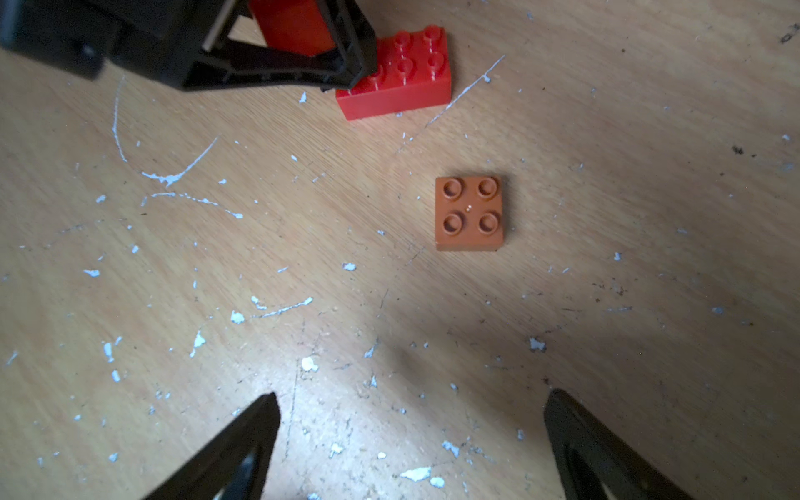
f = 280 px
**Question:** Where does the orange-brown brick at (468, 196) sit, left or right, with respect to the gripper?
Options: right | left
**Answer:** right

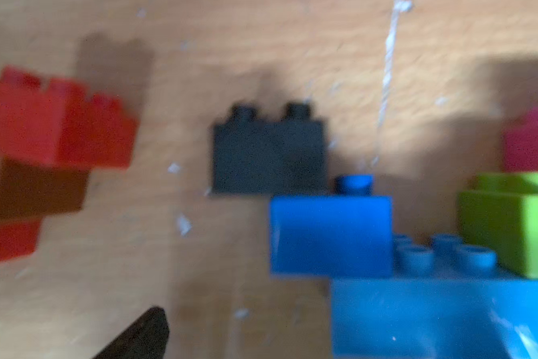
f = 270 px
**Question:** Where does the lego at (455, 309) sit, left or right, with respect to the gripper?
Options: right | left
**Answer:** right

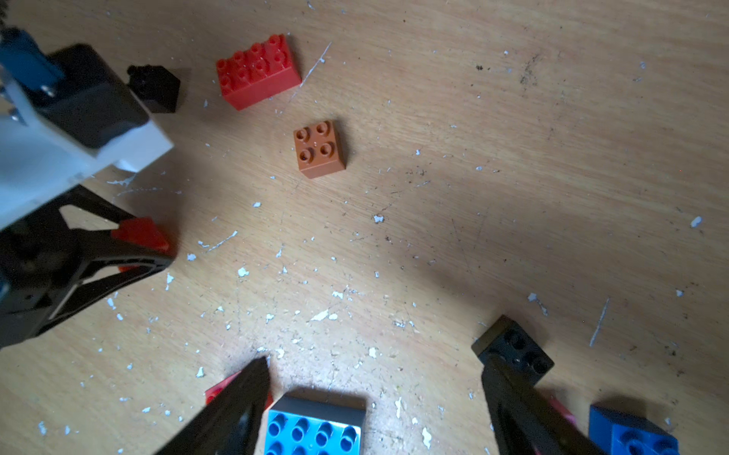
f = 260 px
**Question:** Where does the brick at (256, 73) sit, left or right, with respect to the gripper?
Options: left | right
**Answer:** left

